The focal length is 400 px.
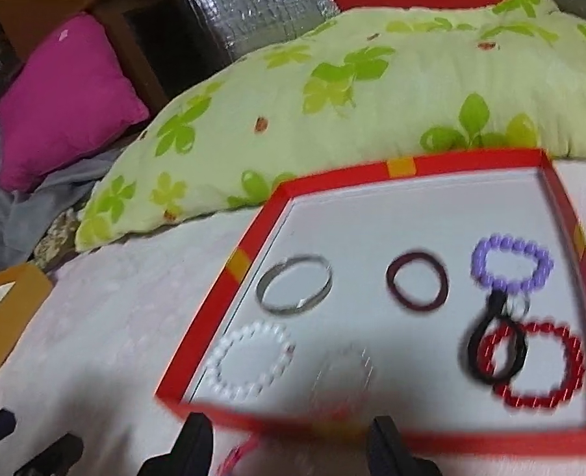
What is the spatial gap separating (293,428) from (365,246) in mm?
171

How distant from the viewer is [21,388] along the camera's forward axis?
0.36 metres

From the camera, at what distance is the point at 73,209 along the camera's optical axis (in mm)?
697

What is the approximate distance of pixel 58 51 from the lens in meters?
0.74

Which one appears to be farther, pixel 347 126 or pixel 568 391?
pixel 347 126

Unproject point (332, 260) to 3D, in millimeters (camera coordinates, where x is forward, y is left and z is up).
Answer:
(324, -32, -18)

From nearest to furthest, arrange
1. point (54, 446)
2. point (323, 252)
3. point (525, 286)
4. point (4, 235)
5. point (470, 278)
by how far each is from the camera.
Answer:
point (54, 446)
point (525, 286)
point (470, 278)
point (323, 252)
point (4, 235)

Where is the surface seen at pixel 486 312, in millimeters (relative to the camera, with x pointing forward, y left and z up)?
(225, -121, -42)

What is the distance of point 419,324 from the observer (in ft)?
0.78

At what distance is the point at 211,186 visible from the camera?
18.49 inches

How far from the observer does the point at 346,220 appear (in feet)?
1.20

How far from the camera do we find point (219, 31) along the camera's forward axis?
3.210 ft

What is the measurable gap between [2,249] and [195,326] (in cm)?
66.0

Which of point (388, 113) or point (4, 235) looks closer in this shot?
point (388, 113)

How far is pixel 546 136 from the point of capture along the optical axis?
12.73 inches

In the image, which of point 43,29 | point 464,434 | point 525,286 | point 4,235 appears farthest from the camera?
point 43,29

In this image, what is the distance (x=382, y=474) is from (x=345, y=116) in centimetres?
35.9

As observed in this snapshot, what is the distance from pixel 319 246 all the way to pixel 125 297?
0.756ft

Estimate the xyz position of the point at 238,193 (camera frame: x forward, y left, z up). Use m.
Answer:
(0.460, 0.062, 0.053)

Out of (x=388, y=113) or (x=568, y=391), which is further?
(x=388, y=113)

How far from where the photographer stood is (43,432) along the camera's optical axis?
288 mm

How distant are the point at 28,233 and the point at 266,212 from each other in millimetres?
535

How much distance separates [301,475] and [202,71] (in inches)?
42.63
